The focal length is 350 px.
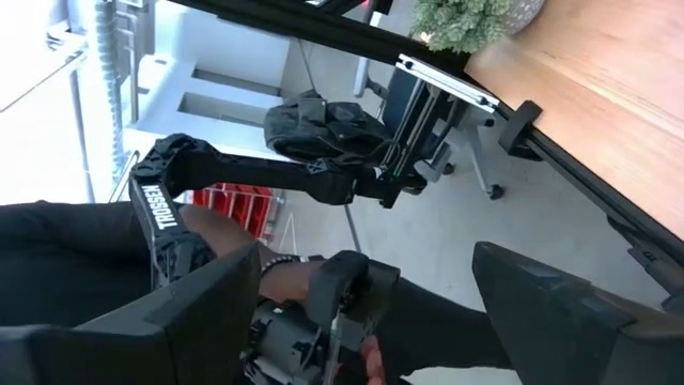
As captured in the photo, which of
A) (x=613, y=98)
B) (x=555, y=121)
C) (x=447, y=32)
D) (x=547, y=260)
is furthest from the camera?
(x=547, y=260)

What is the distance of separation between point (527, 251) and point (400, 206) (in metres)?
1.028

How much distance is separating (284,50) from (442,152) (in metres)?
4.929

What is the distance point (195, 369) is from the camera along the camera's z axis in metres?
0.068

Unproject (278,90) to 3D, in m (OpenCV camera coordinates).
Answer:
(-1.075, -1.839, 6.074)

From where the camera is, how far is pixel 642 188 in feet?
0.920

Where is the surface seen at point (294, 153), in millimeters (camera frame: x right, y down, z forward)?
(-157, -145, 1207)

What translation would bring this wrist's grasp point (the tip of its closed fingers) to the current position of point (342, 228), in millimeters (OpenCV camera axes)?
(15, 284, 3085)

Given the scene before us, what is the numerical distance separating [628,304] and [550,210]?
1.365 meters

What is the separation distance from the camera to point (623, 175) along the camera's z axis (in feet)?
0.969

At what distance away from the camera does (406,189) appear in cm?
141.9

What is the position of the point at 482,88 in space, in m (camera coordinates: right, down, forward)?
(0.200, -0.150, 0.483)

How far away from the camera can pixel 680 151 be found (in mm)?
261

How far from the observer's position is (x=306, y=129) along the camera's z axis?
1.210 m

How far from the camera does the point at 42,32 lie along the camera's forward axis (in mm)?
3603

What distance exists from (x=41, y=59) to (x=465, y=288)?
4432mm

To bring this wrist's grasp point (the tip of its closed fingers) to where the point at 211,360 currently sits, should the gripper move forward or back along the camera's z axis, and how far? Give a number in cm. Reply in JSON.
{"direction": "back", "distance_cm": 3.5}

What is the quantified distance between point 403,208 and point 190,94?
463.3cm

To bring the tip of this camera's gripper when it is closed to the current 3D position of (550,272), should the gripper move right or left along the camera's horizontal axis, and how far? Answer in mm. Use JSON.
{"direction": "right", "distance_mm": 39}

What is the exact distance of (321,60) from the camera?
178.63 inches

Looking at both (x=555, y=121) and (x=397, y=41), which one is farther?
(x=397, y=41)

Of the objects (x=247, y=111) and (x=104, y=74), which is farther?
(x=247, y=111)

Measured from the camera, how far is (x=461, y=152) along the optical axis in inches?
69.54

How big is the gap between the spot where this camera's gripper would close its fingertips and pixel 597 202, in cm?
30.2

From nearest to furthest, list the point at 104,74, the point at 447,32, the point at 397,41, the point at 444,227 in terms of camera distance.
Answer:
the point at 447,32
the point at 397,41
the point at 444,227
the point at 104,74

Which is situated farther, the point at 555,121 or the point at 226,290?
the point at 555,121

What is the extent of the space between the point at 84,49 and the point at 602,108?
4.917 m
